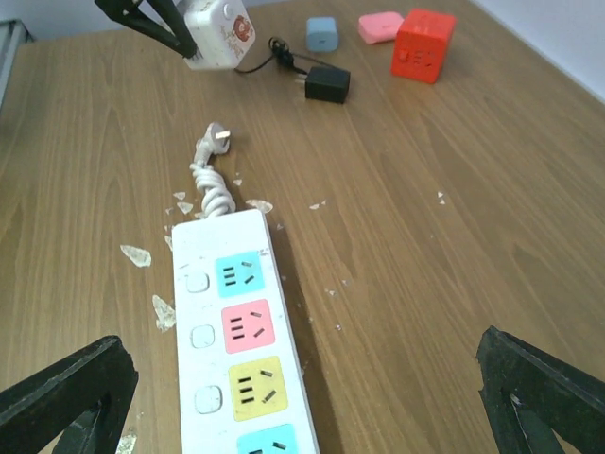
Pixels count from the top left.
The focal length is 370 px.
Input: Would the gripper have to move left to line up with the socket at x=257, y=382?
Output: Yep.
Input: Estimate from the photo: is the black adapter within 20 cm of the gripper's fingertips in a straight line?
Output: Nope.
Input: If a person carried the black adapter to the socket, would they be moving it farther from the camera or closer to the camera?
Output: closer
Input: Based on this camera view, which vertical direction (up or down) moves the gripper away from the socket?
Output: up
